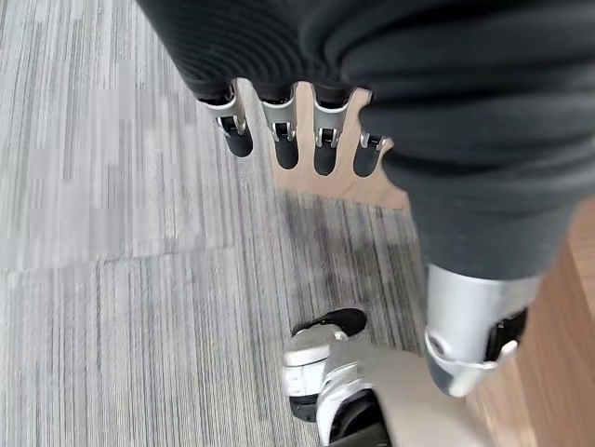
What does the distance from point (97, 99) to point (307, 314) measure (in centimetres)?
83.7

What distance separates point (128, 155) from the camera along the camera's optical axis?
780 mm

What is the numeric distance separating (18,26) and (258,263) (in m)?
1.07

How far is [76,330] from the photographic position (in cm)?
67.0

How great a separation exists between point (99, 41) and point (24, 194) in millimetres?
509

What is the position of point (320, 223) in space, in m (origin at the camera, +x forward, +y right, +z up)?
(0.785, 0.044, 0.047)

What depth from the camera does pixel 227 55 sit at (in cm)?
7.6

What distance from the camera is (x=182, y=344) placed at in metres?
0.69

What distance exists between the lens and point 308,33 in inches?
2.44

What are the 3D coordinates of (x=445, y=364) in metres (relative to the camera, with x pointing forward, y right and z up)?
(0.089, 0.043, -0.038)

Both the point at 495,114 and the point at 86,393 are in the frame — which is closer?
the point at 495,114

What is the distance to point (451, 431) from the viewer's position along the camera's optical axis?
0.17 m

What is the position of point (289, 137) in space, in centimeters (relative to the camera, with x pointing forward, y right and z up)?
(16.7, -0.8, 5.9)

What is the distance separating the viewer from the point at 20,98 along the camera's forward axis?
0.81m

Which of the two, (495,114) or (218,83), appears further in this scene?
(218,83)

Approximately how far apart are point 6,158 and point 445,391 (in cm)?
108.8

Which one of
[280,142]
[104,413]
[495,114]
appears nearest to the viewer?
[495,114]

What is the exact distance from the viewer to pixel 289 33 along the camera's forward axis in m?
0.07

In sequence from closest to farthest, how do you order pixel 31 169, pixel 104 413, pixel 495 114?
pixel 495 114
pixel 104 413
pixel 31 169

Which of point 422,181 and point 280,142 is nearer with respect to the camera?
point 422,181

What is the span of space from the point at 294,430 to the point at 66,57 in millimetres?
1208

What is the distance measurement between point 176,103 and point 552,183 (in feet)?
3.14

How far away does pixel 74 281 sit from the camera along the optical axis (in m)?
0.69
